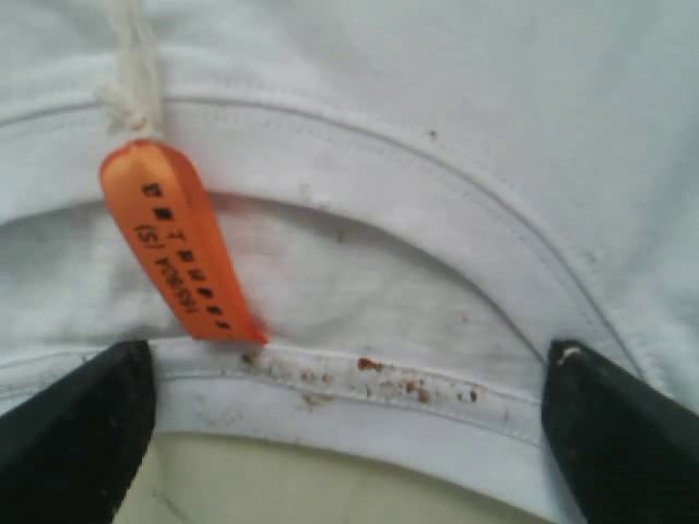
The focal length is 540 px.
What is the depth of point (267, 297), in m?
0.116
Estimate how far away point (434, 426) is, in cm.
12.6
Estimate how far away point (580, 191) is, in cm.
10.7
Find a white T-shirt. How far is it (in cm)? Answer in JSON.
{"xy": [452, 185], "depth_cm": 10.7}
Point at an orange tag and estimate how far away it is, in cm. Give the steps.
Position in the image: (158, 204)
Edge pixels: (143, 266), (220, 231)
Size in the image = √((220 - 143)² + (266 - 231)²) = 85 px
Actual size ≈ 1.6 cm
Distance = focal length × actual size / size in the image = 540 × 1.6 / 85 = 10.2 cm
